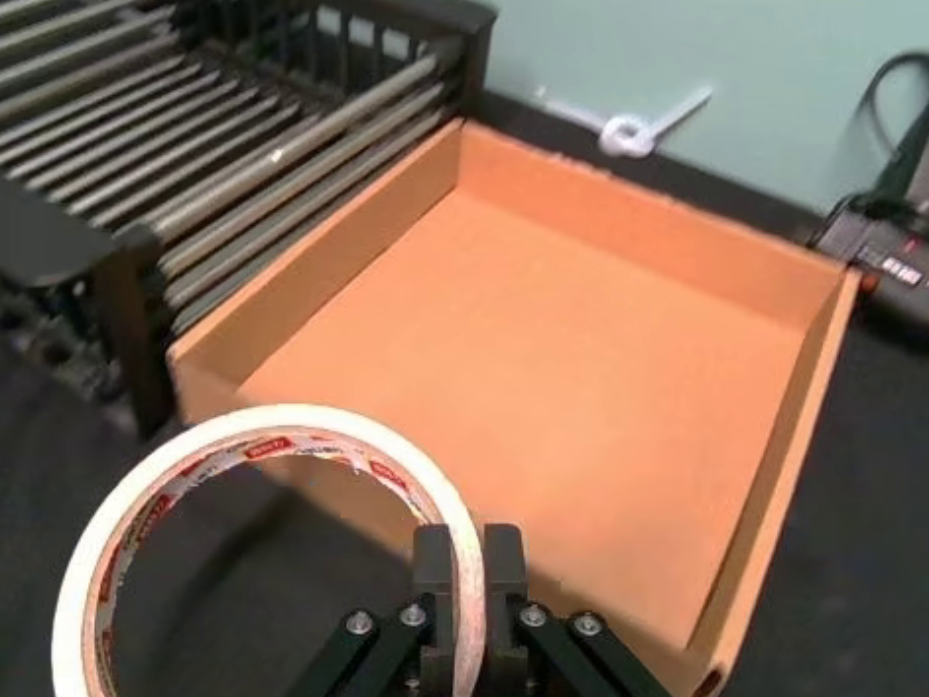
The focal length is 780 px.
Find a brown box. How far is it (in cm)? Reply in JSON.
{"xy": [607, 355], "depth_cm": 33.1}
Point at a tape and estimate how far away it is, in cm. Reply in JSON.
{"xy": [245, 436], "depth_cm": 18.6}
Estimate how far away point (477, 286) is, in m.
0.36
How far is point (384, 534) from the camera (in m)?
0.26
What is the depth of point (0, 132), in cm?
41.4
